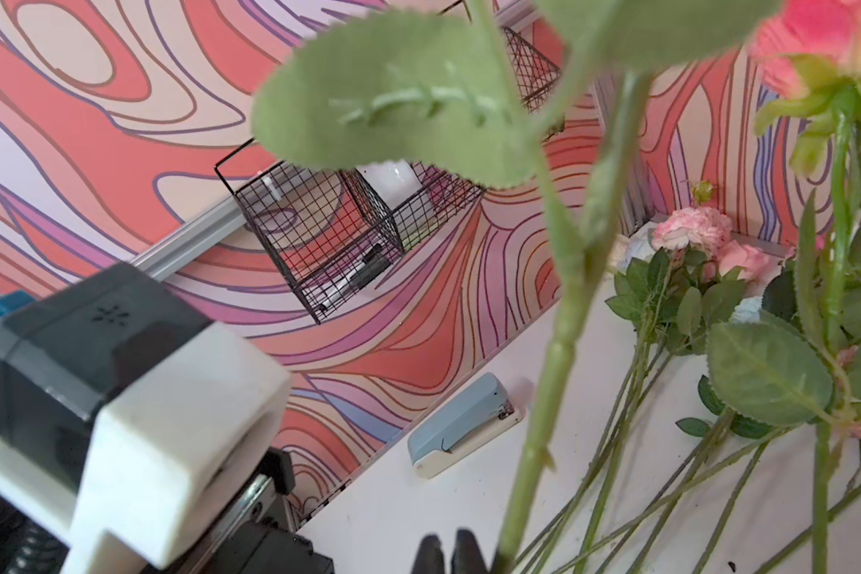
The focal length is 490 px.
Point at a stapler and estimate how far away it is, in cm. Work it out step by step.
Pixel: (476, 415)
Endpoints: (411, 460), (507, 393)
Size in pixels = √((507 - 411)² + (460 - 393)²) = 117 px
True size ≈ 14.3 cm
Distance = focal length × true size / size in pixels = 490 × 14.3 / 117 = 59.9 cm
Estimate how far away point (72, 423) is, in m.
0.09
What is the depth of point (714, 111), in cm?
66.1
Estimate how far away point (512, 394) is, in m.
0.68
